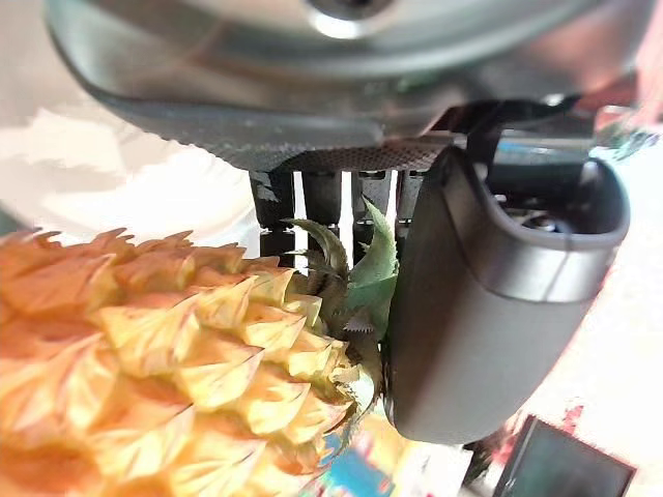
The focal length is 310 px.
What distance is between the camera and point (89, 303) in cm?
7.2

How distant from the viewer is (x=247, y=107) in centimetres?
5.3

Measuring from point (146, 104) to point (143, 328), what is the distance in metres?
0.05

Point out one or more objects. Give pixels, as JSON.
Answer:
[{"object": "crown", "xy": [357, 273]}]

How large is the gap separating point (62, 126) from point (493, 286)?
230mm

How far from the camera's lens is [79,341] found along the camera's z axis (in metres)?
0.06

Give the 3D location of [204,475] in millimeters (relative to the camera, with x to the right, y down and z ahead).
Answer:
(-30, 46, 68)

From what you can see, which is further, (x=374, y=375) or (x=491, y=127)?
(x=374, y=375)

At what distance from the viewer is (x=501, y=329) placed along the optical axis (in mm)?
60

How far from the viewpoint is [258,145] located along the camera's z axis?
0.07m

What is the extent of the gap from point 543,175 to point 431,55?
0.03 m

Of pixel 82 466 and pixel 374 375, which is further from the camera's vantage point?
pixel 374 375

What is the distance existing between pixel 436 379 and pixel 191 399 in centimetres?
5.6

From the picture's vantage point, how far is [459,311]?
6.1 centimetres

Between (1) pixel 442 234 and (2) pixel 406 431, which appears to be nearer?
(1) pixel 442 234

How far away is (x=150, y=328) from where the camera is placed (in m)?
0.07

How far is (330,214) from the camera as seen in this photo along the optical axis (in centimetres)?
12.8

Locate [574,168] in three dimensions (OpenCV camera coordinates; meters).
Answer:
(0.041, -0.017, 0.056)
